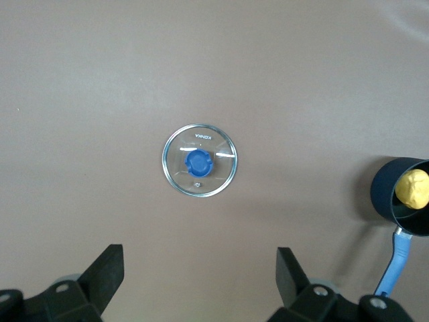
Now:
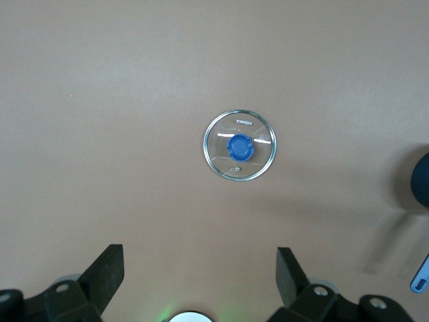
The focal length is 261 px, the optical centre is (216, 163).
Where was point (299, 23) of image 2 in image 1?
[256, 37]
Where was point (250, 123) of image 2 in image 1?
[209, 137]
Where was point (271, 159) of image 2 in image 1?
[232, 173]
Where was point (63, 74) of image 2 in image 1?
[8, 86]
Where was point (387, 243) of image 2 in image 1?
[350, 256]
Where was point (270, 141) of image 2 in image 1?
[231, 156]
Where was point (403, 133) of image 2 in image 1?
[360, 146]
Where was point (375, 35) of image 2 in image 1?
[330, 51]
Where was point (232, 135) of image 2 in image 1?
[193, 149]
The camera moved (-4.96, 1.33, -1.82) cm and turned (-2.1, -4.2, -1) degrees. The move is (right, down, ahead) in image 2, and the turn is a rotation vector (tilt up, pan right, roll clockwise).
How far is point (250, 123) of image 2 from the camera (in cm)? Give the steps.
Match in image 1: (209, 137)
Lens distortion: small
Corrected for the turn = (209, 137) rotated by (2.1, 4.2, 1) degrees = (229, 127)
Parallax in x = 229 - 250 = -21 px
Pixels from centre = 229 - 216 = 13 px
Depth = (focal length * move right - pixels from centre * move ahead) / parallax = (261 * (-4.96) - 13 * (-1.82)) / (-21) = (-1294.56 - (-23.66)) / (-21) = -1270.9 / (-21) = 60.5 cm
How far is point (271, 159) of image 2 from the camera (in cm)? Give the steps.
Match in image 1: (232, 173)
Lens distortion: small
Corrected for the turn = (232, 173) rotated by (2.1, 4.2, 1) degrees = (251, 164)
Parallax in x = 251 - 271 = -20 px
Pixels from centre = 251 - 216 = 35 px
Depth = (focal length * move right - pixels from centre * move ahead) / parallax = (261 * (-4.96) - 35 * (-1.82)) / (-20) = (-1294.56 - (-63.7)) / (-20) = -1230.86 / (-20) = 61.5 cm
